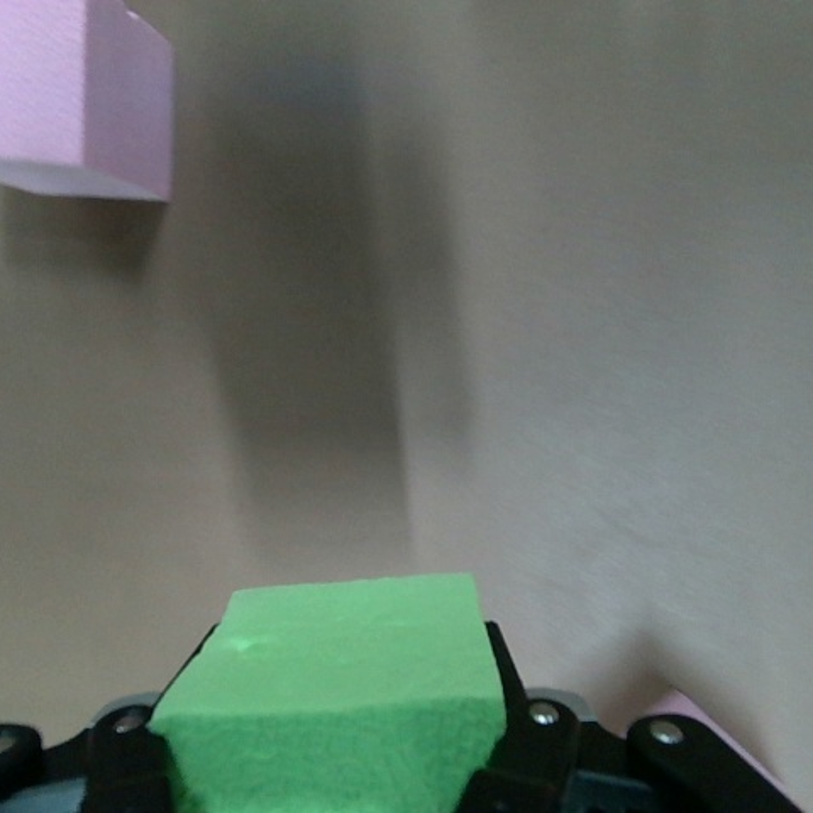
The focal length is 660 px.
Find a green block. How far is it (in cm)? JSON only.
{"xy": [332, 698], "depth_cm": 10.8}
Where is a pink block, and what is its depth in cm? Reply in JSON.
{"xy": [43, 97], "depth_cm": 20.4}
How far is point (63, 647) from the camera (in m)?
0.298
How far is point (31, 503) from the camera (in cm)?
29.1
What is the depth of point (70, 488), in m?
0.288
